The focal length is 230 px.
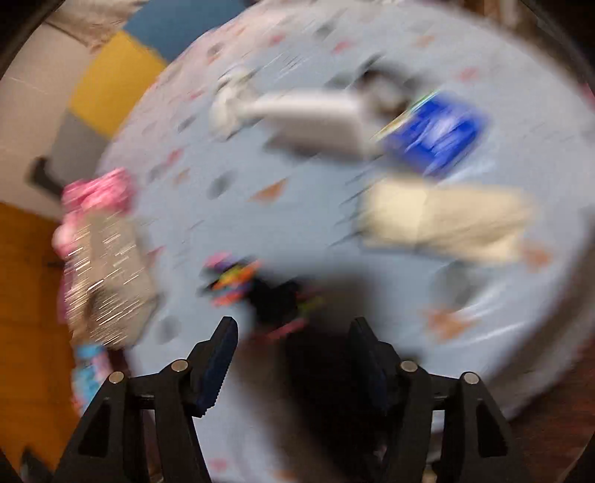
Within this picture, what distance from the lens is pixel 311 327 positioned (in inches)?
6.15

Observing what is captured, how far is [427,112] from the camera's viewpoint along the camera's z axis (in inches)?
4.63

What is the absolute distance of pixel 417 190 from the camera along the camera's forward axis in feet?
0.377

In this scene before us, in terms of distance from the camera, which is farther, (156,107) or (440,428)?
(156,107)

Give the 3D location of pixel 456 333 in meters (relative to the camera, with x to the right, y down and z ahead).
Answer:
(0.101, 0.045, 0.108)

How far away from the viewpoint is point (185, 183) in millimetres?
272

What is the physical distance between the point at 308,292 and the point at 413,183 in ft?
0.337

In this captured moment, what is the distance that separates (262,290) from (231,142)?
18.6 centimetres

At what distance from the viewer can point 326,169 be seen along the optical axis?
179 millimetres

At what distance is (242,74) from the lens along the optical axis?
0.699 feet

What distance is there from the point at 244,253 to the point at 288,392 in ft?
0.400

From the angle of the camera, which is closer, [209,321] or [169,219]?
[209,321]

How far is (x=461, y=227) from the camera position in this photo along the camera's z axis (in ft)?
0.330

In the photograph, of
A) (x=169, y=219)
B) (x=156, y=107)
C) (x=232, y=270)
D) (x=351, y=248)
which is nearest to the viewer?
(x=351, y=248)

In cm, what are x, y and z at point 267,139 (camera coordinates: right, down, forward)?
(-2.6, -12.8, 21.9)

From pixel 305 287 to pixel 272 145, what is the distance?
15.1 cm

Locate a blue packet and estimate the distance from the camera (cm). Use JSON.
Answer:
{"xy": [435, 137], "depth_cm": 11.4}

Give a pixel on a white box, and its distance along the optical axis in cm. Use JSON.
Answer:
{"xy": [315, 119], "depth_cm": 14.1}

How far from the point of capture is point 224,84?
22.2cm
